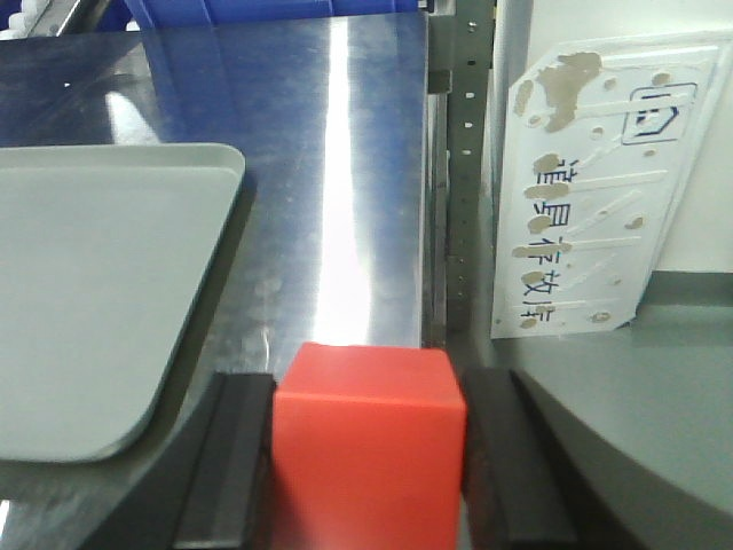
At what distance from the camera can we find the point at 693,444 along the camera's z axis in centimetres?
99.1

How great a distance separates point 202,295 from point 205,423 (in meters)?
0.243

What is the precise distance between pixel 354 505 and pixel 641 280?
109.4cm

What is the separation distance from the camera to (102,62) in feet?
1.891

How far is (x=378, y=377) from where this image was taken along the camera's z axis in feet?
0.350

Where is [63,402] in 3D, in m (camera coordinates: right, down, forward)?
(-0.154, 0.075, 0.290)

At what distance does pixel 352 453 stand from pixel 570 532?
0.036m

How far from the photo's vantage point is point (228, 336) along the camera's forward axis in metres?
0.306

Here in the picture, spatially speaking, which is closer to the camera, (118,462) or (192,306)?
(118,462)

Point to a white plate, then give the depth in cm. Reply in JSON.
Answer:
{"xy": [109, 298], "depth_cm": 33.9}

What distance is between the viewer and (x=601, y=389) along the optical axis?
3.550 ft

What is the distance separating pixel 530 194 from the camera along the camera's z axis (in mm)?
926

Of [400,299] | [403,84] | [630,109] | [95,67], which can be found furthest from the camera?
[630,109]

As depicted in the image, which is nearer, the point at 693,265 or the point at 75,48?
the point at 75,48

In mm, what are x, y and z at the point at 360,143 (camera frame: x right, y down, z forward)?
(-4, -84, 420)

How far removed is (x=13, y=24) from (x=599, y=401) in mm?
1093

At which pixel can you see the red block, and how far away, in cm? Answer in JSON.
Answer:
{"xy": [369, 440], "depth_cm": 9.5}

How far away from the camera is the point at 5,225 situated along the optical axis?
15.79 inches

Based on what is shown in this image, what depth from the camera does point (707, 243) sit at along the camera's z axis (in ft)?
3.441
